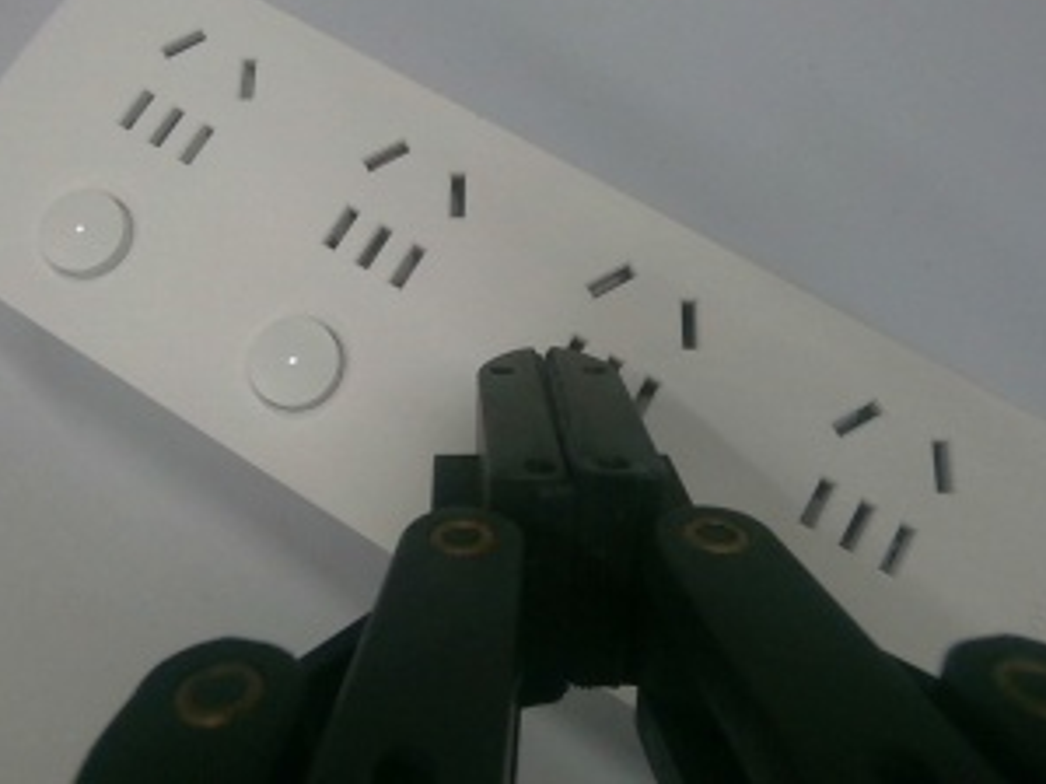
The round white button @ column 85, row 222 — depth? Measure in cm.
12.2 cm.

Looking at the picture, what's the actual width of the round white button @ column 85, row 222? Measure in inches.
0.6 in.

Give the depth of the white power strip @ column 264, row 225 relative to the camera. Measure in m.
0.121 m.

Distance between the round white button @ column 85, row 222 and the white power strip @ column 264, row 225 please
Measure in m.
0.029 m.

